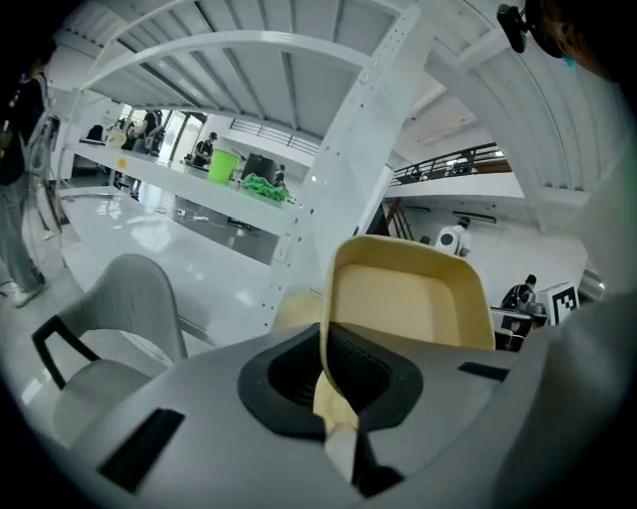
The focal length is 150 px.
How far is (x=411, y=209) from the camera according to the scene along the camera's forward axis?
512.9 centimetres

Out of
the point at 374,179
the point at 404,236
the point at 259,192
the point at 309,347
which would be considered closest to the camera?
the point at 309,347

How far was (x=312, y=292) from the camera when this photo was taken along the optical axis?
0.650 m

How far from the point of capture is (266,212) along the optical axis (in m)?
0.280

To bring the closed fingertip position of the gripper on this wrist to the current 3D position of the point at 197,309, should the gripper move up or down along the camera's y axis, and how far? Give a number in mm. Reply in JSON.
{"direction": "down", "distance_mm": 152}

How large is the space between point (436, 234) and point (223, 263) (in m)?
5.315

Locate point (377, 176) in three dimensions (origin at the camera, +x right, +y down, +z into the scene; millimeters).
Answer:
(286, -375, 684)

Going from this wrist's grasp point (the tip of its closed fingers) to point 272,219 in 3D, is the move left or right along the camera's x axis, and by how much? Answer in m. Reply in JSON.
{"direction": "left", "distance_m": 0.103}

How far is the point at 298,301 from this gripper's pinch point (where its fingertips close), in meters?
0.479

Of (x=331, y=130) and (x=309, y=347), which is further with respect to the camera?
(x=331, y=130)

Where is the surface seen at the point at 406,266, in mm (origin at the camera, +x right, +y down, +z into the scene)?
(91, 17, 146)

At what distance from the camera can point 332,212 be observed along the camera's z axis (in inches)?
28.67

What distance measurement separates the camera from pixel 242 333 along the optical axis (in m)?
0.435

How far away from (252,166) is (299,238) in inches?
98.75

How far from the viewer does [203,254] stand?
71.0 cm

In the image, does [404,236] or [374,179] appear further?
[404,236]

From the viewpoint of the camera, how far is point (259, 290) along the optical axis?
26.77 inches

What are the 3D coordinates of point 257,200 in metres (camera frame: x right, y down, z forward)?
(-0.124, -0.099, 0.273)

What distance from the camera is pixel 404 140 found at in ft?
15.001

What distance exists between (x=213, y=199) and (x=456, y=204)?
4.741m

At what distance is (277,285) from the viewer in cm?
33.0

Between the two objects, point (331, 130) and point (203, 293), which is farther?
point (203, 293)

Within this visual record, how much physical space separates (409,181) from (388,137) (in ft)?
17.986

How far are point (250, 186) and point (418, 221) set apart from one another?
18.716ft

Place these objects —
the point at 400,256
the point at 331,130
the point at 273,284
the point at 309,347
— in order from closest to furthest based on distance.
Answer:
the point at 309,347
the point at 400,256
the point at 331,130
the point at 273,284

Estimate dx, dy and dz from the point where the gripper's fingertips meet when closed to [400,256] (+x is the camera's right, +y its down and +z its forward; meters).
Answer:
(0.073, -0.047, 0.031)

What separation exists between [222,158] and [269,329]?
44.5cm
